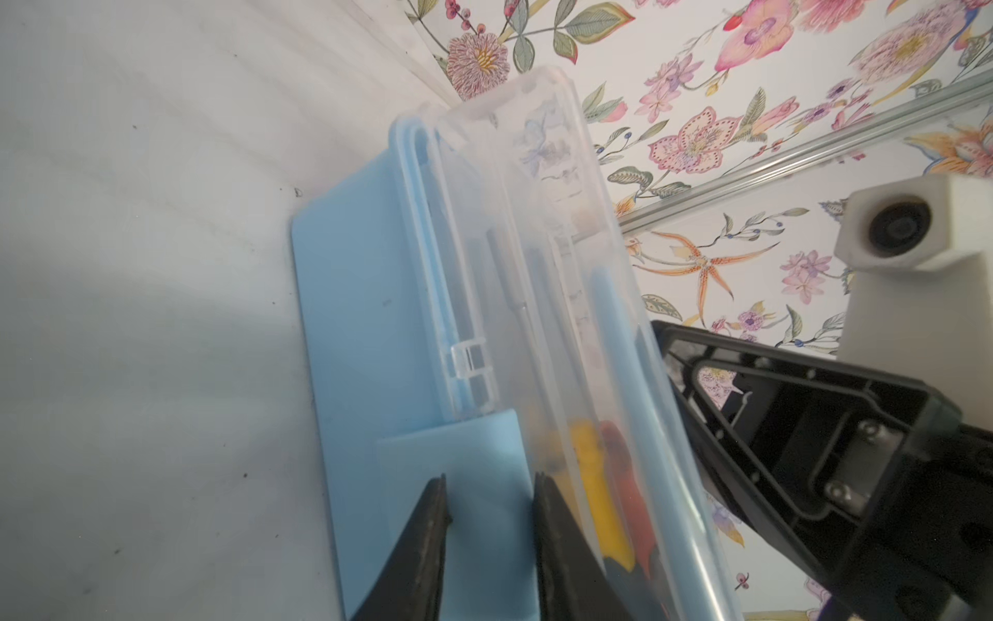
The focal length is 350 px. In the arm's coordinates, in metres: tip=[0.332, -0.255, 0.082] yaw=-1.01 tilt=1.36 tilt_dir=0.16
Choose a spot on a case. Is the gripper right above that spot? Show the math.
Case: pixel (344, 322)
Spot straight below the gripper: (297, 525)
Error right in the image ≈ -0.021 m (measured parallel to the ground, though from here the point appears right of the landing spot)
Error up in the image ≈ 0.060 m
Image right, in the arm's axes = (cos(yaw), sin(yaw)) = (cos(-1.01), sin(-1.01)) = (0.532, -0.847)
Image up, in the arm's axes = (-sin(yaw), cos(yaw)) = (0.847, 0.532)
Move = error right × image right + error up × image up = -0.021 × (0.532, -0.847) + 0.060 × (0.847, 0.532) = (0.040, 0.050) m
Target = tip + move = (0.332, -0.255) + (0.040, 0.050) = (0.372, -0.205) m
Length of the move = √(0.040² + 0.050²) = 0.064 m
Lined up (within 0.02 m)? 0.064 ≥ 0.02, so no
